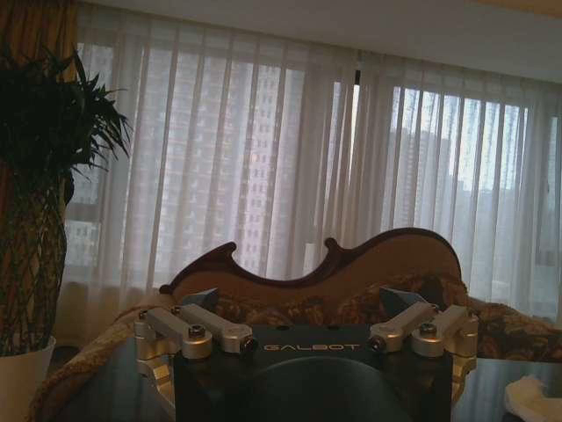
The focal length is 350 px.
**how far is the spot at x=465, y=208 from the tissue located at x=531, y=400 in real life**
Roughly 247.7 centimetres.

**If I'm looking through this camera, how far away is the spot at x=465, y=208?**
Roughly 270.3 centimetres.

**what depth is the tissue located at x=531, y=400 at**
Roughly 49.6 centimetres.

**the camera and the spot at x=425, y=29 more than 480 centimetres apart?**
No.

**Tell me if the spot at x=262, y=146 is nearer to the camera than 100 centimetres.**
No.

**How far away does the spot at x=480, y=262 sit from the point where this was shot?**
Roughly 271.1 centimetres.

